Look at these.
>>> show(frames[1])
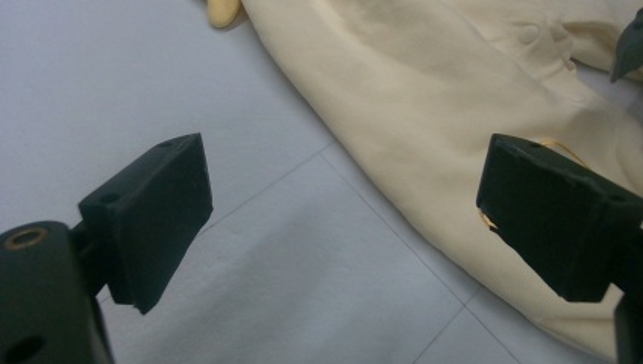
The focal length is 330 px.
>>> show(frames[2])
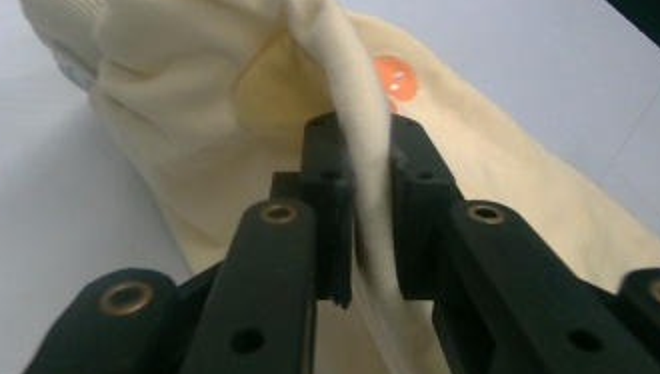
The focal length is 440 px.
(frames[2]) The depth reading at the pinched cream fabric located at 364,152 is 4.0 inches.
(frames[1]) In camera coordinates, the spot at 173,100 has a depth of 6.7 inches.
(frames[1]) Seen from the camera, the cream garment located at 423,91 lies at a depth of 6.6 inches.
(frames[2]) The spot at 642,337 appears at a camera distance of 2.4 inches.
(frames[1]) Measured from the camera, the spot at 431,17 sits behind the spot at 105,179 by 1.0 inches.
